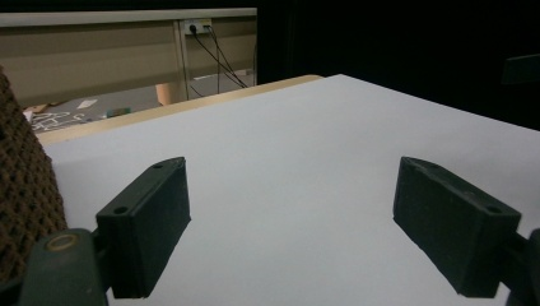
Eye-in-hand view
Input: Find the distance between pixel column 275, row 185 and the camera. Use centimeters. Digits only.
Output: 32.4
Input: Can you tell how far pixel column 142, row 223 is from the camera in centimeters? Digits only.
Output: 6.9
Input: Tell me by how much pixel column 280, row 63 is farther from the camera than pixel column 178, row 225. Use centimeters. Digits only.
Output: 146.1
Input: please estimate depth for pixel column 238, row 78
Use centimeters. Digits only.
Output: 193.8
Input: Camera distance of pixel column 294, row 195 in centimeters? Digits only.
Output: 30.9
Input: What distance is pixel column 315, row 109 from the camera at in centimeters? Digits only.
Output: 52.3
